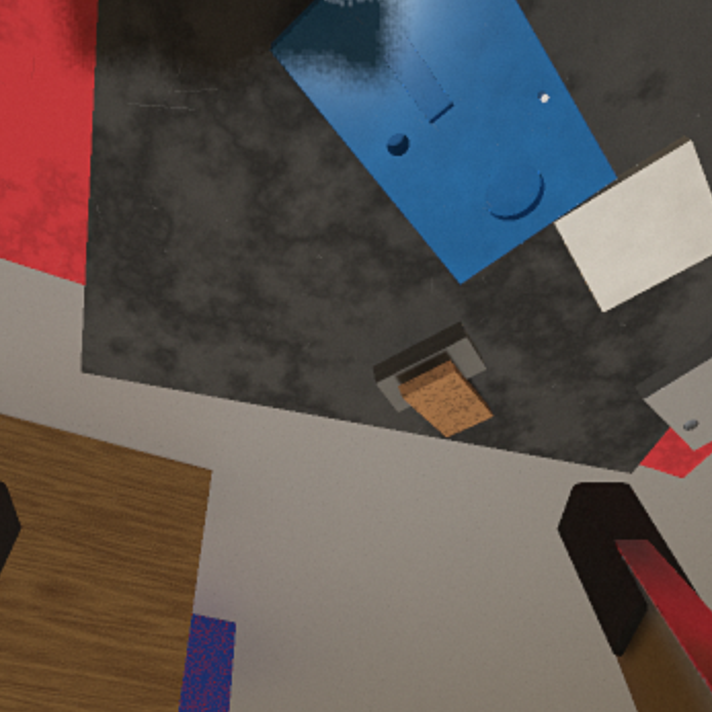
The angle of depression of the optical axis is 53 deg.
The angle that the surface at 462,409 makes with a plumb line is 68 deg.
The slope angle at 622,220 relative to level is 0 deg.
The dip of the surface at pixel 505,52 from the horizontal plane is 0 deg.
